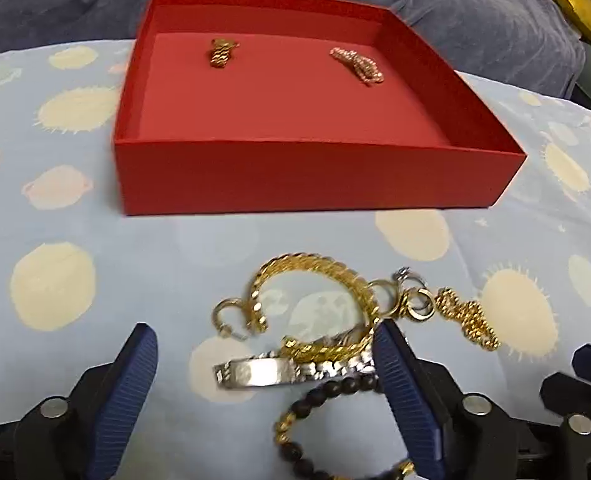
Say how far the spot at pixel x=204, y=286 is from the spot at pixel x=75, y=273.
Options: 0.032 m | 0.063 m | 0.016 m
0.063 m
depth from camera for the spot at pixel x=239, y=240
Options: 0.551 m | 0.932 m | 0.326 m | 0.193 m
0.193 m
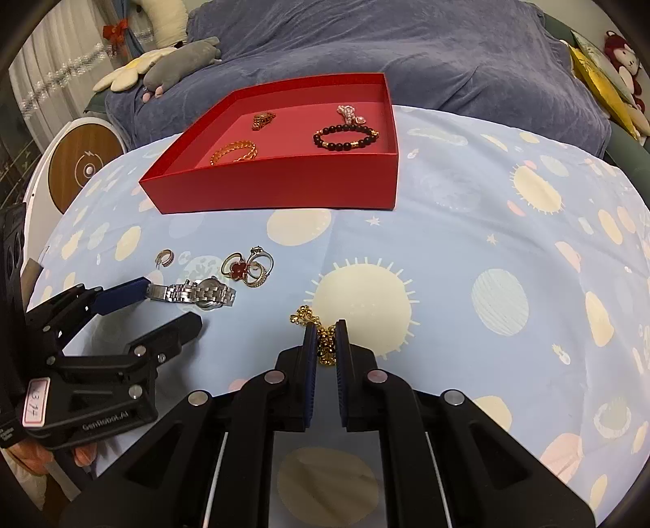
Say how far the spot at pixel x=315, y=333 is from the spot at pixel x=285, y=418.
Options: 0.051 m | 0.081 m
0.051 m
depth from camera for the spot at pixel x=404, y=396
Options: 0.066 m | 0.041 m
0.066 m
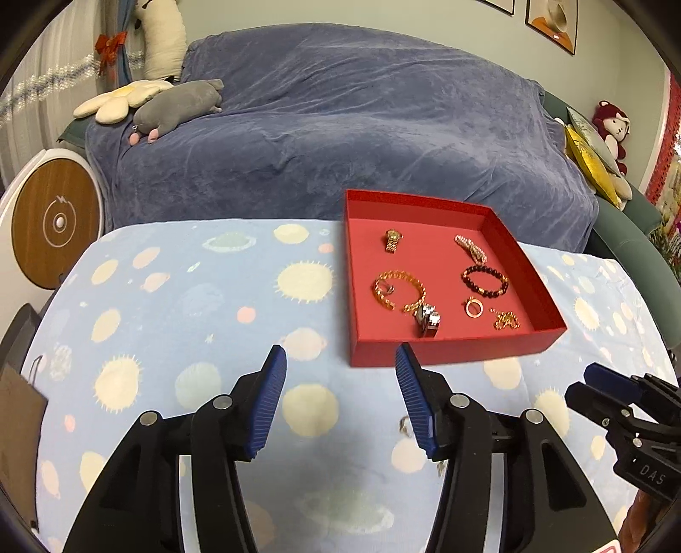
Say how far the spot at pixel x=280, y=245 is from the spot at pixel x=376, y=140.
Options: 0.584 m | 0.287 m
0.584 m
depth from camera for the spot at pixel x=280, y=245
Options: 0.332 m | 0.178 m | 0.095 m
0.332 m
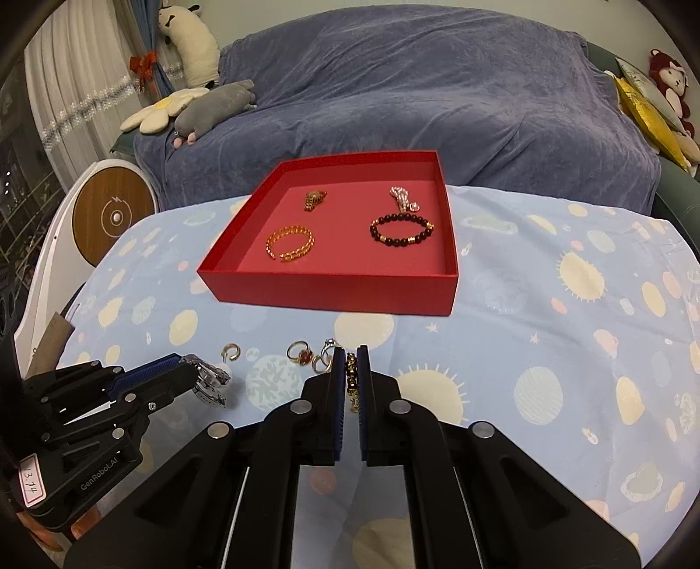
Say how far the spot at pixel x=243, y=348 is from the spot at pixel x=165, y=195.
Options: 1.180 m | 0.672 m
1.180 m
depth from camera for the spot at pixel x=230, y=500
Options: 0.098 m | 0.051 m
0.051 m
